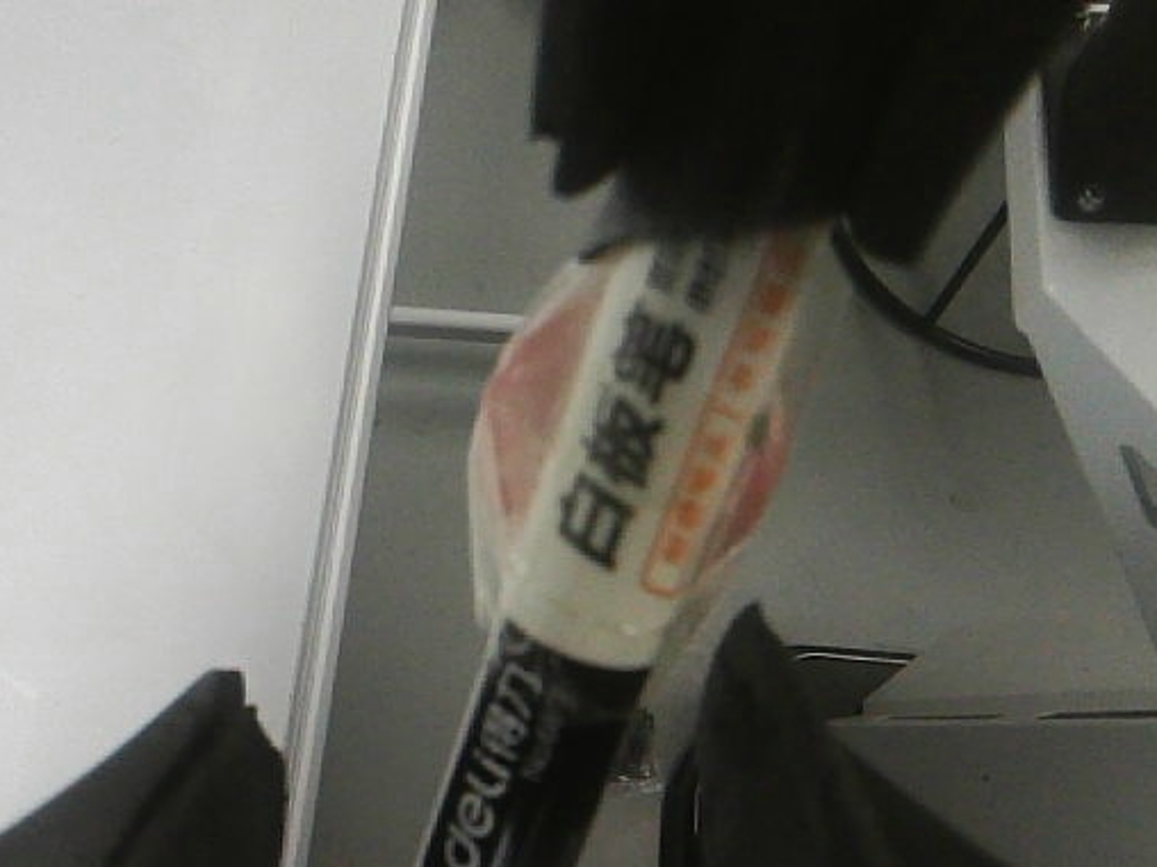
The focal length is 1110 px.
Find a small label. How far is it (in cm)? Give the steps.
Position in the image: (550, 715)
Opposite edges: (458, 755), (594, 806)
Span in pixels = sqrt((594 - 458)^2 + (806 - 755)^2) = 145 px
Actual span: about 1.4 cm
Depth = focal length * actual span / span in pixels = 1110 * 1.4 / 145 = 10.7 cm
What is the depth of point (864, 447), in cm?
118.1
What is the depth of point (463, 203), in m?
1.207
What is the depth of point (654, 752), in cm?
106.3
